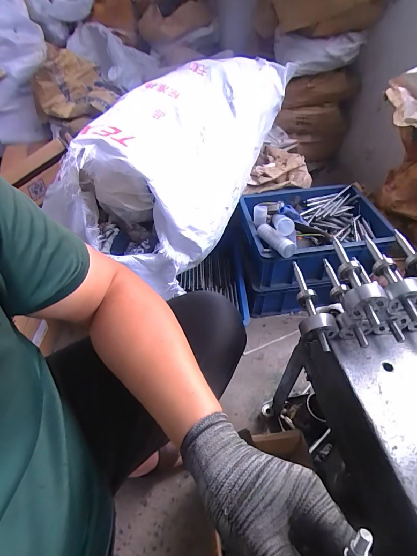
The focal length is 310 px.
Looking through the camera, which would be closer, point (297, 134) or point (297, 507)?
point (297, 507)

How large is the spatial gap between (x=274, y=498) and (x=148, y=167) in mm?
794

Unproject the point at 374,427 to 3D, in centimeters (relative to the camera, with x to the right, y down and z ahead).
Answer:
(20.7, 18.6, 38.4)

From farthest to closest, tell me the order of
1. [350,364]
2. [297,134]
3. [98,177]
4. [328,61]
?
[297,134]
[328,61]
[98,177]
[350,364]

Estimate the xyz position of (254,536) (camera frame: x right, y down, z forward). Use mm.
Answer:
(33, 185, 220)

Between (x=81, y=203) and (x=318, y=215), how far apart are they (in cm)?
71.9

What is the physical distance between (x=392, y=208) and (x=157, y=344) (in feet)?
3.217

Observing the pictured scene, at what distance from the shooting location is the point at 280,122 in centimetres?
148.4

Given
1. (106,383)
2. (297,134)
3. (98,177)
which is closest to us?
(106,383)

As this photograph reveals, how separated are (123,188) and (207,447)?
0.586m

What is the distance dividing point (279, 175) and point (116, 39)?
3.823ft

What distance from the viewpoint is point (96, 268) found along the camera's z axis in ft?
1.216

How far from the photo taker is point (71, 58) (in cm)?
121.1

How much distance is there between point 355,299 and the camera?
394 millimetres

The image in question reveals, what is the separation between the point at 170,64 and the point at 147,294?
1.689 m

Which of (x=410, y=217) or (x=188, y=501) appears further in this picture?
(x=410, y=217)

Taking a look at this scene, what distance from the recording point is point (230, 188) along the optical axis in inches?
33.42

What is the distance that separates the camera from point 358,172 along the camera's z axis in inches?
58.45

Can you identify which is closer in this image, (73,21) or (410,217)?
(410,217)

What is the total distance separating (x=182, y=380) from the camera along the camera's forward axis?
12.48 inches

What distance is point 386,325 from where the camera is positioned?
450 mm

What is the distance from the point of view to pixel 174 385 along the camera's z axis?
311 mm

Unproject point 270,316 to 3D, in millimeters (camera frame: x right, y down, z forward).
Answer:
(208, 131, 1035)
